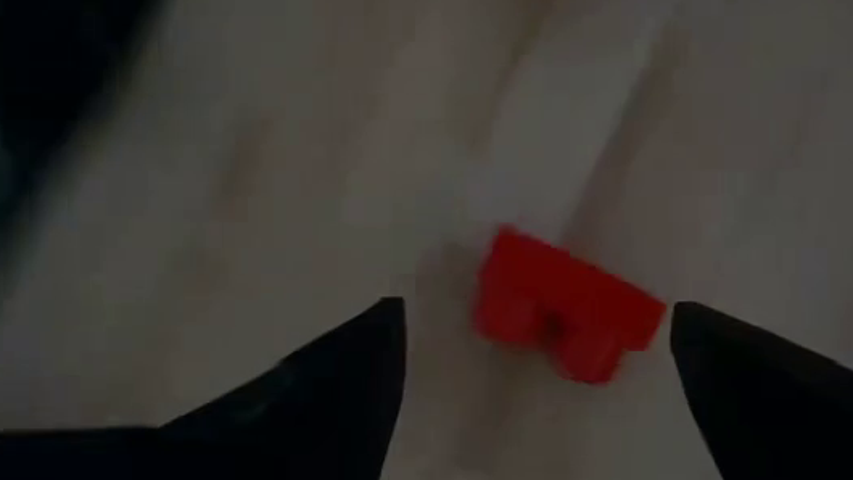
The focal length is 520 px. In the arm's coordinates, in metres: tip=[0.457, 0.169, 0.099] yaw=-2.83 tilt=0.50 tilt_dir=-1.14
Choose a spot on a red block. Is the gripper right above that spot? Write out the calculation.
Red block: pixel (559, 308)
Going straight down, the gripper lands at: (537, 313)
Error right in the picture: about 0.007 m
Error up in the picture: about 0.002 m
Picture right, in the arm's axes = (cos(yaw), sin(yaw)) = (cos(-2.83), sin(-2.83)) = (-0.952, -0.307)
Picture up, in the arm's axes = (-sin(yaw), cos(yaw)) = (0.307, -0.952)
Move = error right * picture right + error up * picture up = 0.007 * (-0.952, -0.307) + 0.002 * (0.307, -0.952) = (-0.006, -0.004) m
Goal = tip + move = (0.457, 0.169) + (-0.006, -0.004) = (0.451, 0.165) m
Length of the move = sqrt((-0.006)^2 + (-0.004)^2) = 0.007 m
Lined up (within 0.02 m)? 0.007 < 0.02, so yes
